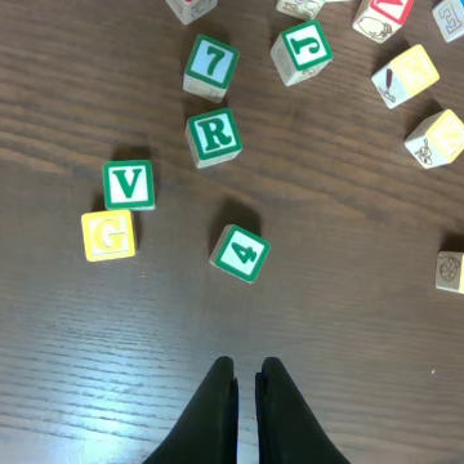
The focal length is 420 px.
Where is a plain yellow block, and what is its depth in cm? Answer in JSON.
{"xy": [107, 224], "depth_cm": 26.3}
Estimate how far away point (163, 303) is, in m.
0.299
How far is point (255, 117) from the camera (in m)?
0.313
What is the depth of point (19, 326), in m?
0.281
